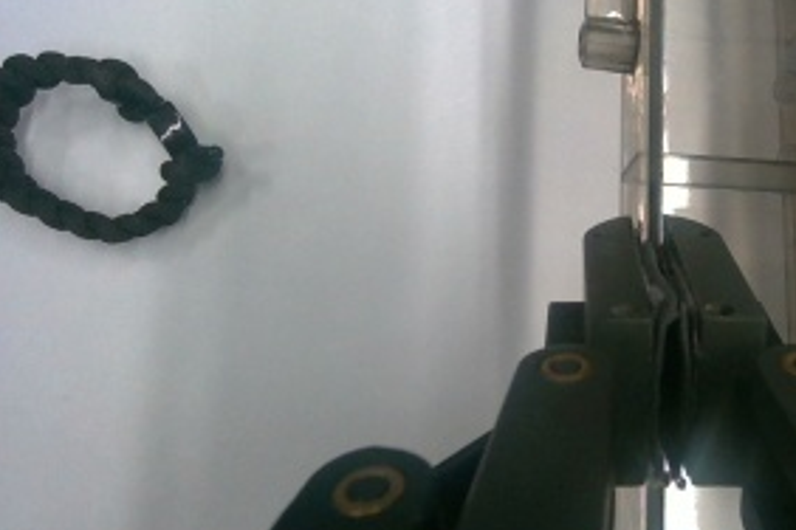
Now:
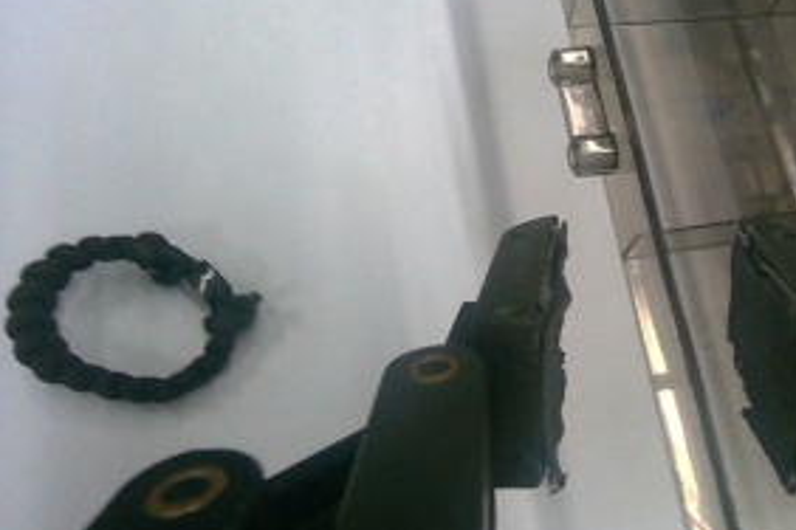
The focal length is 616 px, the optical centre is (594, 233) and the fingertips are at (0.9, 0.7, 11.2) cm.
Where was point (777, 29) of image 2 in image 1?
out of view
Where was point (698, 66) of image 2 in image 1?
out of view
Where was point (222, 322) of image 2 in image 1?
[181, 170]
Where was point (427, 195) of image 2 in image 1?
[438, 74]
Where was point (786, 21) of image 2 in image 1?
out of view
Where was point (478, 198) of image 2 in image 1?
[501, 83]
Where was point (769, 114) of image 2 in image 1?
out of view
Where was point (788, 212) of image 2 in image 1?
out of view
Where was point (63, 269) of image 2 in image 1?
[25, 83]
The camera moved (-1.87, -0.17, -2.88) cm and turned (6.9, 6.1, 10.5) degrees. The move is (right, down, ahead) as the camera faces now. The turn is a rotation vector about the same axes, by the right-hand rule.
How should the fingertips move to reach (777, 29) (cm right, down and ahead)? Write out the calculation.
Match in image 1: out of view, so can't triangulate
Depth by eye: about 21.5 cm
Right of the camera = (x - centre x) * depth / focal length = (777 - 594) * 21.5 / 616 = 6.4 cm
Down from the camera = (y - centre y) * depth / focal length = (29 - 233) * 21.5 / 616 = -7.1 cm
Offset = (right, down, depth) - fingertips = (6.4, -7.1, 21.5) - (0.9, 0.7, 11.2) = (5.5, -7.8, 10.3) cm
Between the fingers? no
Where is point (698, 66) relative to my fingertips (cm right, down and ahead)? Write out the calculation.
Match in image 1: out of view, so can't triangulate
Depth by eye: about 26.8 cm
Right of the camera = (x - centre x) * depth / focal length = (698 - 594) * 26.8 / 616 = 4.5 cm
Down from the camera = (y - centre y) * depth / focal length = (66 - 233) * 26.8 / 616 = -7.3 cm
Offset = (right, down, depth) - fingertips = (4.5, -7.3, 26.8) - (0.9, 0.7, 11.2) = (3.6, -8.0, 15.6) cm
Between the fingers? no
